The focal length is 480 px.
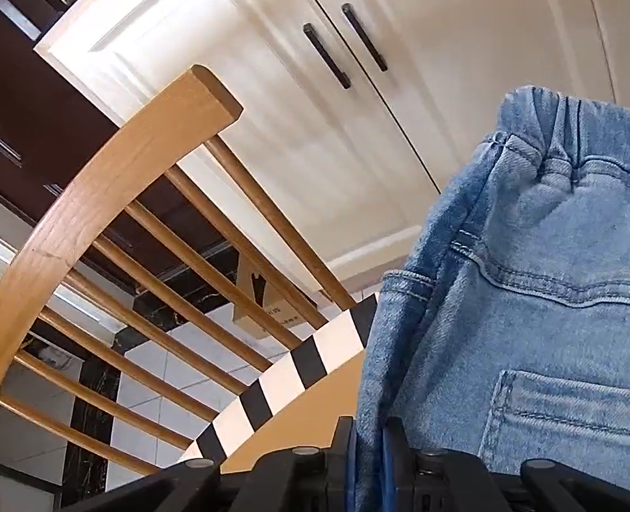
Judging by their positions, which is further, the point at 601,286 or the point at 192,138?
the point at 192,138

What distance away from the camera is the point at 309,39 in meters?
0.75

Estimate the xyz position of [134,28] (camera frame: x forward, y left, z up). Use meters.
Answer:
(0.740, 0.325, 0.407)

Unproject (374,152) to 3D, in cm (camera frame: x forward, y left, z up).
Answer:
(95.2, -11.7, 21.0)

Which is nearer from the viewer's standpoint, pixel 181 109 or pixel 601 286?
pixel 601 286

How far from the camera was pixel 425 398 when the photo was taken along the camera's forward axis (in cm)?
16.4

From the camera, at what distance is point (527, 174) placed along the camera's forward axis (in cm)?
20.8

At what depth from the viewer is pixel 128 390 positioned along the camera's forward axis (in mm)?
1788

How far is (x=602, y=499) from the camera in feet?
0.21

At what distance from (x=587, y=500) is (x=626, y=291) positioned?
4.80 inches

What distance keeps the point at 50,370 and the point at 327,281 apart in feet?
1.11

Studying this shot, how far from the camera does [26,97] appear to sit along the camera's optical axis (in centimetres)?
127.5

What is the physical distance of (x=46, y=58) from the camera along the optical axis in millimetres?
756

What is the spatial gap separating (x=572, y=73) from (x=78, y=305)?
183.8 centimetres

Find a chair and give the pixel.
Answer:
(84, 243)

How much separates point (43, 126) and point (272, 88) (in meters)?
0.98

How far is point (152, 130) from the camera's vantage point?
1.280 feet

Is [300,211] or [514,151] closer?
[514,151]
